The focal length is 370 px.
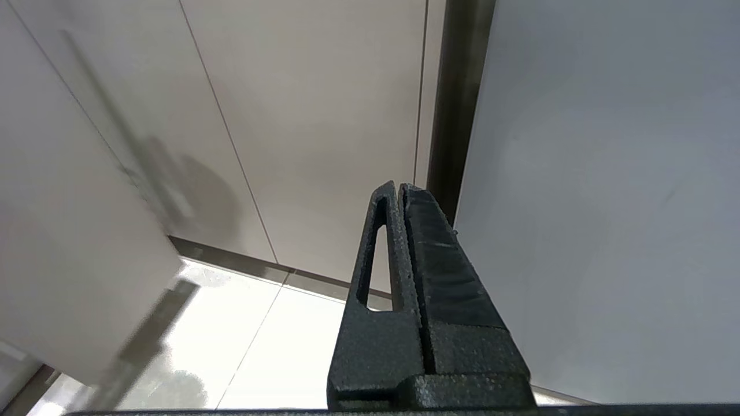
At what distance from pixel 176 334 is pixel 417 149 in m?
0.765

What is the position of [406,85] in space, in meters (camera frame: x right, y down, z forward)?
(0.041, -0.150, 0.448)

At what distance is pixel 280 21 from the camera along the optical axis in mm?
435

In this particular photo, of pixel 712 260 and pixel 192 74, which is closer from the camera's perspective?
pixel 712 260

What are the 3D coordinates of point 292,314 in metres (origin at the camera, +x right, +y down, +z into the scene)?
(-0.197, 0.260, 0.917)

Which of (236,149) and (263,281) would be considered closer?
(236,149)

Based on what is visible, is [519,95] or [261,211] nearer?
[519,95]

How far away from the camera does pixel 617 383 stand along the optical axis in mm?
655

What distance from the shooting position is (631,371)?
0.609 metres

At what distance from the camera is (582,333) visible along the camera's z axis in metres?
0.575

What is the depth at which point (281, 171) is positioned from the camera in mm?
633

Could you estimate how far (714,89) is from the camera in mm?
283

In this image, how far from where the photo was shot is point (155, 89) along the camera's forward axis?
58.2 cm

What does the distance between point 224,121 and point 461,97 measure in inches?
14.66

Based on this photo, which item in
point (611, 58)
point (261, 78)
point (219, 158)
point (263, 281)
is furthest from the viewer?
point (263, 281)

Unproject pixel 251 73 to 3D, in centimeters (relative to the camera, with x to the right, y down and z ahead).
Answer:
(-16.4, -18.5, 50.2)

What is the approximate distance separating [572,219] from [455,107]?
0.188 metres

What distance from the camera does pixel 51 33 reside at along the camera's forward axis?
1.840 ft

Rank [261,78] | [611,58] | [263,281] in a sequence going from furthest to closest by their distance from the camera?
[263,281] → [261,78] → [611,58]

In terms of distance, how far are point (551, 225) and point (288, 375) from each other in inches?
26.06

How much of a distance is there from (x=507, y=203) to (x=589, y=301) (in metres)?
0.216

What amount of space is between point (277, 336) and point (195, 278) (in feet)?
0.948

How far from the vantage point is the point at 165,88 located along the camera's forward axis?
57.2cm
